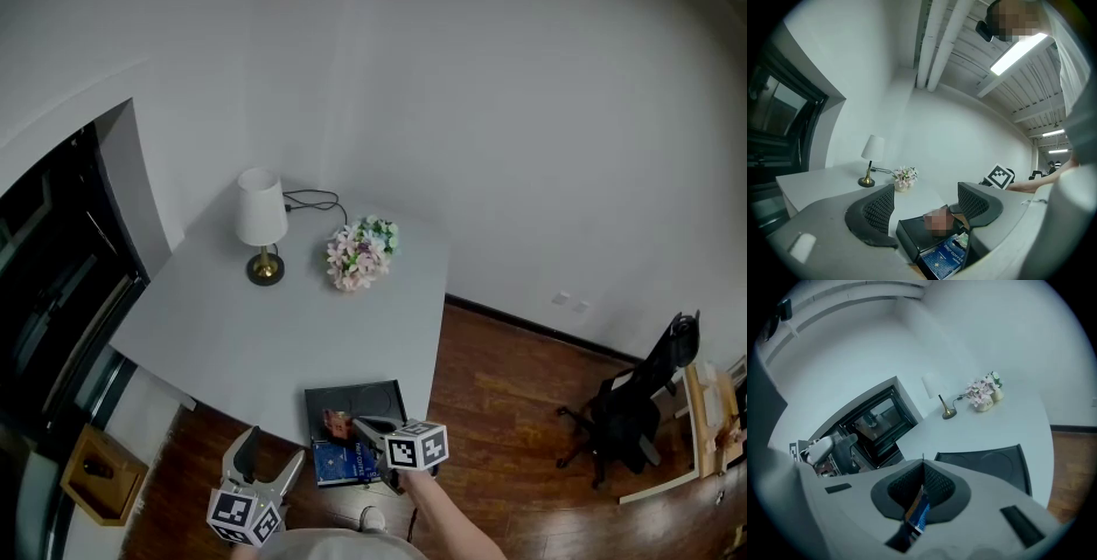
Taking depth into account, the spot at (868, 464) and the spot at (854, 386) are 100.2 cm apart.
The spot at (868, 464) is at a depth of 92.5 cm.
The extra depth of the spot at (904, 345) over the spot at (987, 459) is 70.5 cm.
Compared with the spot at (955, 423), the spot at (862, 379) is farther from the lens by 15.9 cm.
The camera depth at the spot at (854, 386) is 64.7 cm.
From the spot at (955, 423) to the spot at (987, 459) it is 37.8 cm.
Measured in 3D, the distance from the spot at (862, 379) to the spot at (970, 350) is 125.7 cm.
From the viewpoint of this photo, the spot at (970, 350) is 74.0 cm away.
